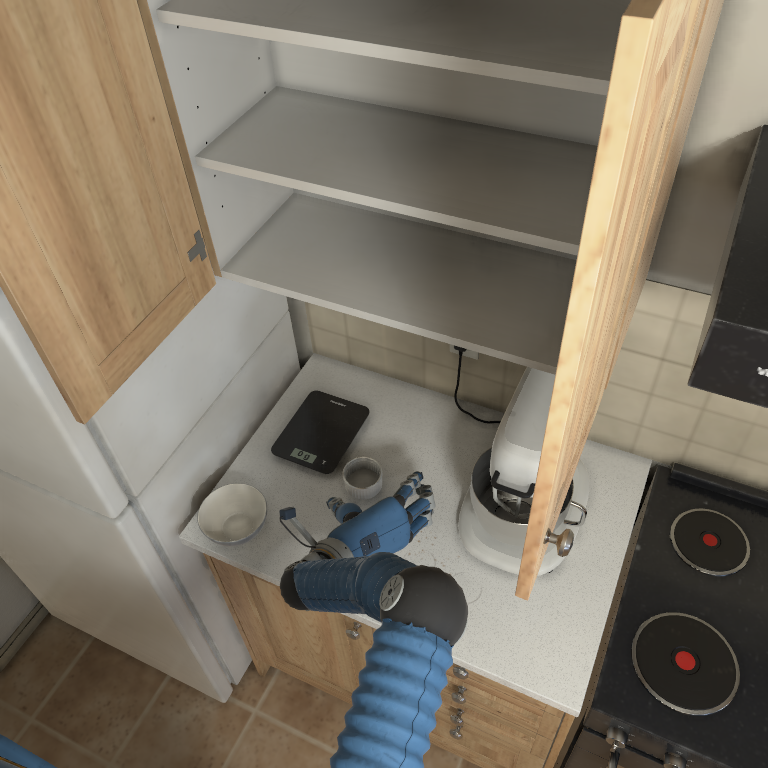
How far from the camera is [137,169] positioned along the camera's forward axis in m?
1.124

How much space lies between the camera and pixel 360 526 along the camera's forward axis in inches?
53.49

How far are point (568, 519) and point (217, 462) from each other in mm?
817

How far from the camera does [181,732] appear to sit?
2.217 meters

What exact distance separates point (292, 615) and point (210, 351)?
68.1 centimetres

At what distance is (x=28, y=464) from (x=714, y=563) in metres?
1.391

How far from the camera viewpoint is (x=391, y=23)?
0.988 meters

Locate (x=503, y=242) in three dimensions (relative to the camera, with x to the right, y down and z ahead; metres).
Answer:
(0.231, -0.273, 1.418)

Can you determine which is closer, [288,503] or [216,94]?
[216,94]

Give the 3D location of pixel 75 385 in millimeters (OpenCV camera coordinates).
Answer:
(-477, 2, 1135)

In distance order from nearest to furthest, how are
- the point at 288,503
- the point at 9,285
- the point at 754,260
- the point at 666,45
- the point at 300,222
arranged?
the point at 666,45 < the point at 754,260 < the point at 9,285 < the point at 300,222 < the point at 288,503

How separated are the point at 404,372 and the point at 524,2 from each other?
1003mm

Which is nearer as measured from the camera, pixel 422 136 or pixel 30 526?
pixel 422 136

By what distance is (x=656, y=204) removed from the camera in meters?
0.946

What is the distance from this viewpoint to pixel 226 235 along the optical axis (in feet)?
4.554

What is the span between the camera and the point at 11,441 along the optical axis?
1.384m

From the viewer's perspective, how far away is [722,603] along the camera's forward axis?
1.459 meters

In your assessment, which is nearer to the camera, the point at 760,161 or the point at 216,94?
the point at 760,161

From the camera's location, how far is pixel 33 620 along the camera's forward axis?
2.438m

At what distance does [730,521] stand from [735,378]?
2.740ft

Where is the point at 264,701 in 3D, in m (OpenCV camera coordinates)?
(-0.369, 0.979, 2.266)

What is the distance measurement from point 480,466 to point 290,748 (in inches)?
47.72

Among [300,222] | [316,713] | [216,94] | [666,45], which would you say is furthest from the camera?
[316,713]
